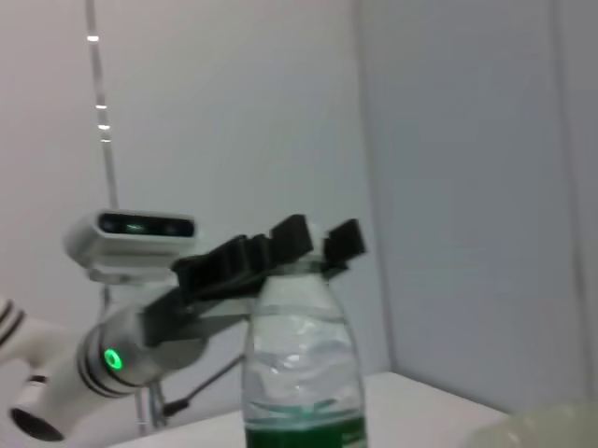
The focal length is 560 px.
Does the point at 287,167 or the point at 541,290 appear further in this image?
the point at 287,167

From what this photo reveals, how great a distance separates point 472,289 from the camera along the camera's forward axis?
73.3cm

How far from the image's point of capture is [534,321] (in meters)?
0.640

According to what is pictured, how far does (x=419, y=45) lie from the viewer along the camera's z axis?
30.23 inches

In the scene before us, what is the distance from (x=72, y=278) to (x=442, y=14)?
588 millimetres

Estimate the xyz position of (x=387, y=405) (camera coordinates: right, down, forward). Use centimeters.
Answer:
(11.3, 24.9, 78.5)

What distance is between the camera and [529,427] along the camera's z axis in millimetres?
535

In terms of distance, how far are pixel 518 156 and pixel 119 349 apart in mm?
466

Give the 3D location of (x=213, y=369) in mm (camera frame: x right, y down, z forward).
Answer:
(-134, 211, 832)

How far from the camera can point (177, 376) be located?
0.813m

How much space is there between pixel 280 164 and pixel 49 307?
1.237 ft

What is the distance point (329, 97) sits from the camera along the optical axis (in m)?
0.894

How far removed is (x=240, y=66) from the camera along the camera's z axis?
84.0 centimetres

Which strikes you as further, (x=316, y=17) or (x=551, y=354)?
(x=316, y=17)

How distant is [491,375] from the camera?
2.375ft

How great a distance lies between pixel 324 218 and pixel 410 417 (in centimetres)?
32.3

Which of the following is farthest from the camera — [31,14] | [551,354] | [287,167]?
[287,167]

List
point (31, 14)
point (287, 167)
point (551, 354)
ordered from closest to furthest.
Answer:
1. point (551, 354)
2. point (31, 14)
3. point (287, 167)

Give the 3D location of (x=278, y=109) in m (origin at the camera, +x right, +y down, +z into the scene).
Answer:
(-0.040, -0.177, 0.863)

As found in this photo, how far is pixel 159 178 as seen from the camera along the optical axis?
79.5cm

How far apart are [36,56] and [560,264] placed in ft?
2.226

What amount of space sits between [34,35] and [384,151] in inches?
20.09
